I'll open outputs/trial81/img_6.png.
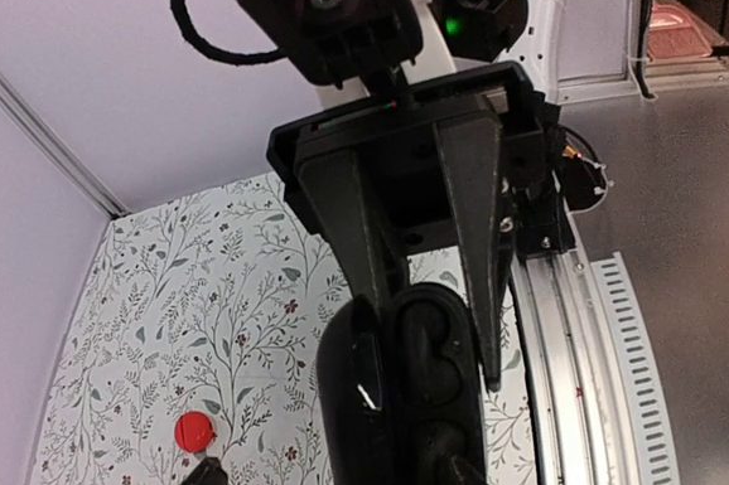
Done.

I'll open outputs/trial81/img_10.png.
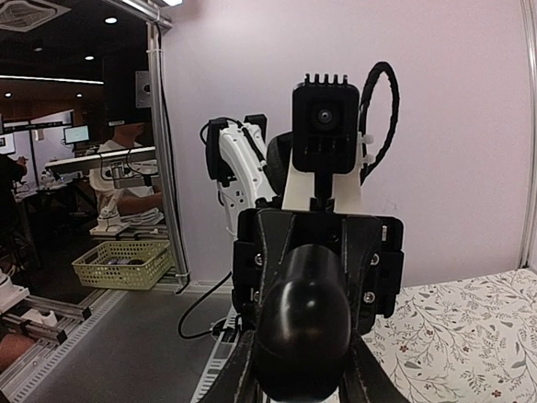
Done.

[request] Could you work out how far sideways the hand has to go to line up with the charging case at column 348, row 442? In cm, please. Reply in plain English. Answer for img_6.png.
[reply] 0.4 centimeters to the right, roughly.
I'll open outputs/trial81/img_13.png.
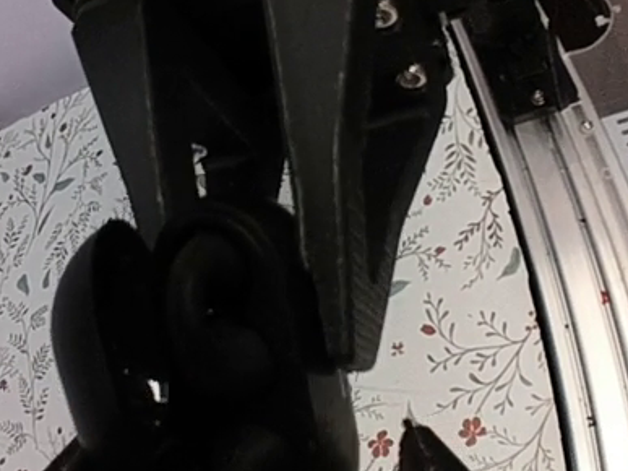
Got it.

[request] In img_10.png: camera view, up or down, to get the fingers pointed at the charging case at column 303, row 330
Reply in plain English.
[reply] Up in the wrist-cam view.
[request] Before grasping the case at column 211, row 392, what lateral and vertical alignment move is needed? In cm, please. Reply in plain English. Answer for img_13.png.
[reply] 0.7 centimeters to the left and 2.5 centimeters up, then it's aligned.
